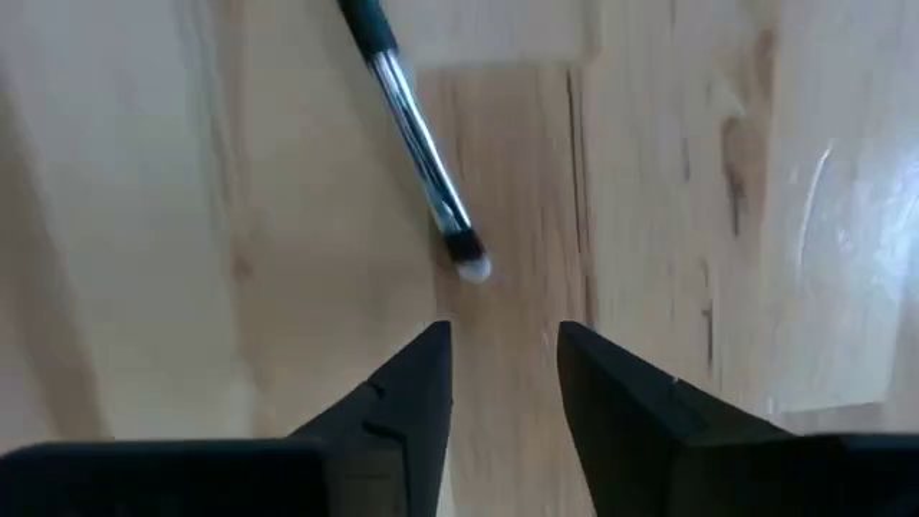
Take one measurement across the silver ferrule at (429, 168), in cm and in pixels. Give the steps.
Physical size ≈ 4.6 cm
Endpoints: (378, 53), (457, 232)
Size in the image = sqrt((457 - 378)^2 + (232 - 53)^2) = 196 px
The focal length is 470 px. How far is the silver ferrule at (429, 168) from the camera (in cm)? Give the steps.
Depth = focal length * physical size / size in the image = 470 * 4.6 / 196 = 11.0 cm
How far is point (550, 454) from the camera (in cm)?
13.9
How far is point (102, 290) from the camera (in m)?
0.116
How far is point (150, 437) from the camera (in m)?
0.126
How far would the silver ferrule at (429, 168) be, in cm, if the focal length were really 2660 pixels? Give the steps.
Depth = focal length * physical size / size in the image = 2660 * 4.6 / 196 = 62.4 cm
